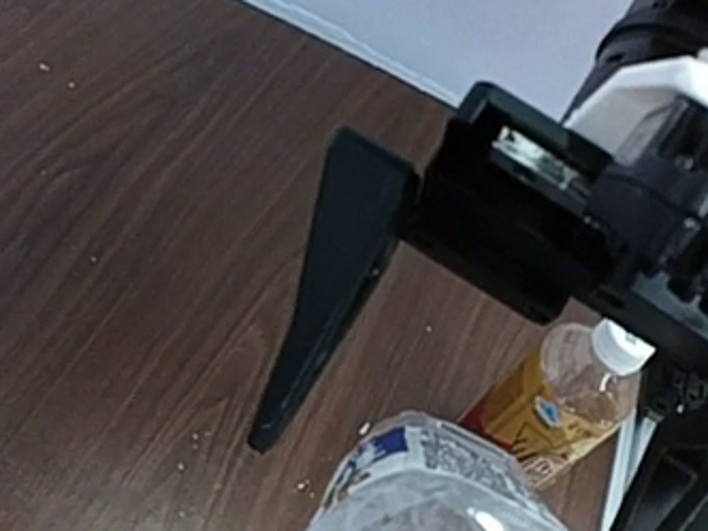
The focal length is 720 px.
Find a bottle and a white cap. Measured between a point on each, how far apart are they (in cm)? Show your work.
Bottle: pixel (568, 397), depth ≈ 36.0 cm
White cap: pixel (615, 357), depth ≈ 34.3 cm
Offset in the image plane ≈ 3.1 cm
Depth offset = 36.0 - 34.3 = 1.7 cm
Total distance = sqrt(offset in the image plane^2 + depth offset^2) = sqrt(3.1^2 + 1.7^2) = 3.5 cm
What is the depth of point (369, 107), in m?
0.67
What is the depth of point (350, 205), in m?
0.16
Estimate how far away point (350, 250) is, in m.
0.16
